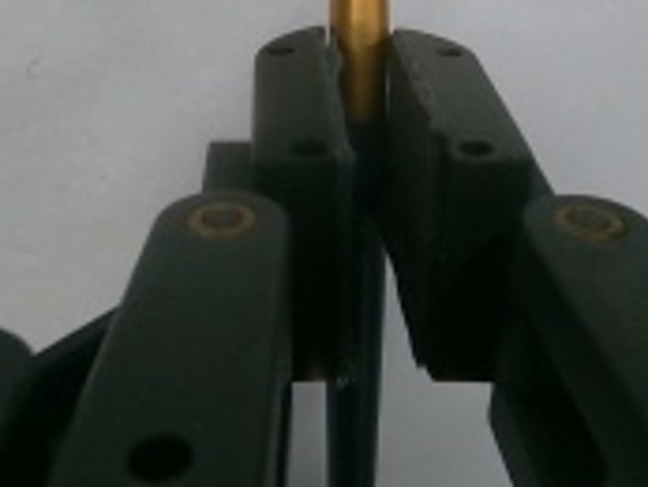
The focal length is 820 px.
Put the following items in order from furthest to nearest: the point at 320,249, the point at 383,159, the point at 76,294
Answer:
1. the point at 76,294
2. the point at 383,159
3. the point at 320,249

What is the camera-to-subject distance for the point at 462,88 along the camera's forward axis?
0.10 meters

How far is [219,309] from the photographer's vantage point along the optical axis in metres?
0.07

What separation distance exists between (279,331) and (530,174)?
0.107 feet

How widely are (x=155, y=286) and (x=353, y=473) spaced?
0.06 m

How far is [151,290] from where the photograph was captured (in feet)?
0.22

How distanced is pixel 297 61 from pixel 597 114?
2.42 inches

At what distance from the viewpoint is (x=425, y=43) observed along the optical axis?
107 mm

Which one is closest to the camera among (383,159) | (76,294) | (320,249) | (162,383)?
(162,383)

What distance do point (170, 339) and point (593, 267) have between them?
3.7 centimetres

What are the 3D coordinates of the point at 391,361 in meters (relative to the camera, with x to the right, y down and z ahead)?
(0.011, 0.019, 0.136)

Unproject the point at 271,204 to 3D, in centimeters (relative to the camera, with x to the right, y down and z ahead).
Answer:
(-0.5, -0.4, 7.9)

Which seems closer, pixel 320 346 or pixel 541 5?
pixel 320 346

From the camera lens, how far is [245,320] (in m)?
0.07

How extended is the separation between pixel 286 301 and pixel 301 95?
0.111 ft

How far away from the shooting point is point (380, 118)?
0.353 ft

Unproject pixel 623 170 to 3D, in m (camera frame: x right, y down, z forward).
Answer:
(0.052, -0.013, 0.141)

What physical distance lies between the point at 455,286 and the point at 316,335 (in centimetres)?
1.5

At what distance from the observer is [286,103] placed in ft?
0.31

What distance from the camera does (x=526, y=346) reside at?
0.263 feet

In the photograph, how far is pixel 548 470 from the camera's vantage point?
7.7 cm

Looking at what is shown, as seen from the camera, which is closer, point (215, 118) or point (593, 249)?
point (593, 249)
